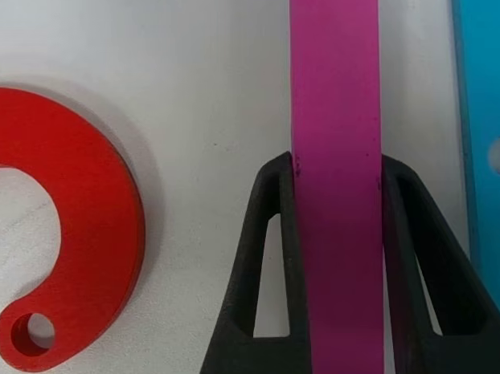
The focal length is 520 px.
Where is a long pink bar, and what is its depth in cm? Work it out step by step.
Position in the image: (334, 8)
Opposite edges: (294, 168), (381, 166)
Size in the image = √((381 − 294)² + (168 − 166)²) = 87 px
True size ≈ 1.8 cm
Distance = focal length × true size / size in the image = 520 × 1.8 / 87 = 10.8 cm
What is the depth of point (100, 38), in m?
0.129
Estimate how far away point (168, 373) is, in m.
0.127
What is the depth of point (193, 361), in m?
0.127
